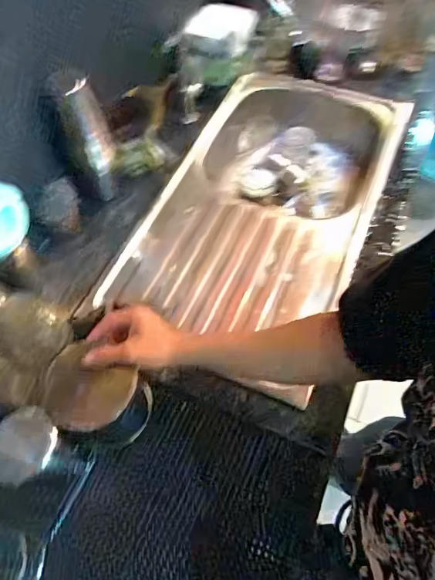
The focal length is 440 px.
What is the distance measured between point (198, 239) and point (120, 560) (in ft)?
1.70

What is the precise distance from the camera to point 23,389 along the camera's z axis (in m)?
0.56

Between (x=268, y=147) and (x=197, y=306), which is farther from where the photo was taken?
(x=268, y=147)

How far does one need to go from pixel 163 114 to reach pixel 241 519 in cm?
74.4

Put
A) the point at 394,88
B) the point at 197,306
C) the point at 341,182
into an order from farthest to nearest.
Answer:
the point at 394,88, the point at 341,182, the point at 197,306

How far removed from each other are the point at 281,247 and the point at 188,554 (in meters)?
0.50

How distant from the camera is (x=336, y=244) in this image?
81.7 cm

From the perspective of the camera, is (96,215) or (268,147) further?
(268,147)

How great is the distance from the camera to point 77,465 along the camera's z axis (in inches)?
23.50

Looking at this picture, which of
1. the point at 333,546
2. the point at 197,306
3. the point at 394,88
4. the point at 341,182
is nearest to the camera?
the point at 333,546

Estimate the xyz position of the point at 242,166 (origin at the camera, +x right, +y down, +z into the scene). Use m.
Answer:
(0.056, -0.277, 0.996)

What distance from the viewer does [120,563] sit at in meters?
0.57

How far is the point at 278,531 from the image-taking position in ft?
1.94

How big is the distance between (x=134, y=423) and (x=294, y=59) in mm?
845

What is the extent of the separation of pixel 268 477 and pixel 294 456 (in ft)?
0.15

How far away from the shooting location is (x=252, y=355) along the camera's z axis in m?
0.54

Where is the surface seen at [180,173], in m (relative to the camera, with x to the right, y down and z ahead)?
(-0.076, -0.241, 0.921)

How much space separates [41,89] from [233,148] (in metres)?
0.47

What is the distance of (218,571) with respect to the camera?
22.45 inches

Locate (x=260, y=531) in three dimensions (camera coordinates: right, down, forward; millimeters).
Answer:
(57, 323, 594)

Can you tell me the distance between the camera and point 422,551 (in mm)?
311

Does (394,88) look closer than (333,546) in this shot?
No

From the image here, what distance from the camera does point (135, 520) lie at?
0.59 metres
